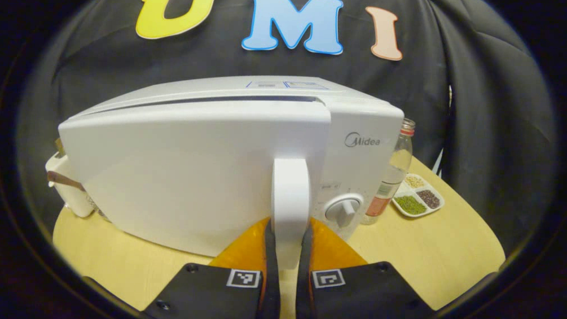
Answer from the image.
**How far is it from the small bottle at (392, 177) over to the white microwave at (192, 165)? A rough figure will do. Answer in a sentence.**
Measured in 3D, the distance from the small bottle at (392, 177) to the white microwave at (192, 165) is 27 cm.

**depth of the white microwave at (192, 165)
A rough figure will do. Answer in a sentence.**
The camera sees the white microwave at (192, 165) at a depth of 12 cm.

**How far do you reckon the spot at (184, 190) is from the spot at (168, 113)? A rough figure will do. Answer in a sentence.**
Going straight from the spot at (184, 190) to the spot at (168, 113) covers 7 cm.

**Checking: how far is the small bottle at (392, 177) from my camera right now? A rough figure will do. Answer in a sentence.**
The z-distance from the camera to the small bottle at (392, 177) is 24 cm.

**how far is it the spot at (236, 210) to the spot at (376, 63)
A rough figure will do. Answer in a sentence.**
A straight line from the spot at (236, 210) to the spot at (376, 63) would be 76 cm long.

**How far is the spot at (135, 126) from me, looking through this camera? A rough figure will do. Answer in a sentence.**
From the lens, the spot at (135, 126) is about 10 cm away.

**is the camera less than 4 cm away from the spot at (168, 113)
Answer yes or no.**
no

